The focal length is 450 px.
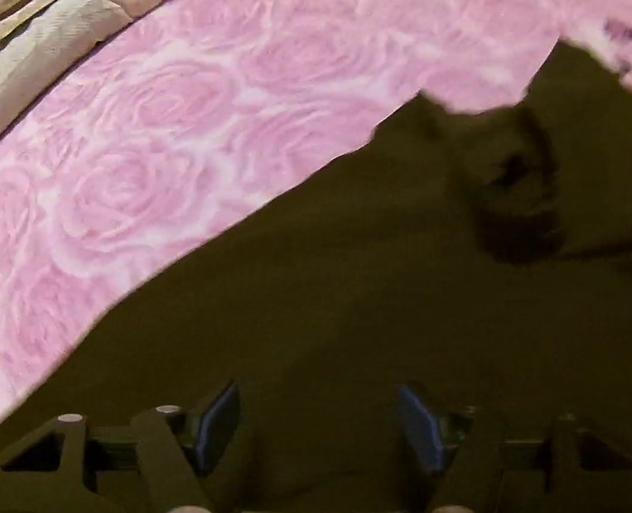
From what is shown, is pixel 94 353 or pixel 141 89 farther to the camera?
pixel 141 89

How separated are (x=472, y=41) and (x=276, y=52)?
7.10 inches

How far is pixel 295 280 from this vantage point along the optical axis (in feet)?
0.86

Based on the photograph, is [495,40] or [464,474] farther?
[495,40]

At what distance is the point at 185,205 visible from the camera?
0.32 m

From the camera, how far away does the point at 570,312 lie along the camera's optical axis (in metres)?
0.22

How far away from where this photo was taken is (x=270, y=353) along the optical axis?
24.0 cm

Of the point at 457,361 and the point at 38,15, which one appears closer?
the point at 457,361

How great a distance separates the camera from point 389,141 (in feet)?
0.99

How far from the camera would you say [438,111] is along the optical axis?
30.1 centimetres

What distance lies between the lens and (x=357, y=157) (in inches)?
11.94

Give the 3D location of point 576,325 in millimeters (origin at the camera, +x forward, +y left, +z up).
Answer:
(220, -145, -37)

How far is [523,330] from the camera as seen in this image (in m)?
0.22

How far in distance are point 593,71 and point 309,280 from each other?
0.28 meters

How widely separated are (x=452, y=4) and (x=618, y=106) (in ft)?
0.68

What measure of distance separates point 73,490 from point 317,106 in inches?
12.94

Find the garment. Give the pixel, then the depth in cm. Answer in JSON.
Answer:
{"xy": [390, 288], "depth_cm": 24.8}

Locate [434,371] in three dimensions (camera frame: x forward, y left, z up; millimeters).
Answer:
(220, -60, -58)
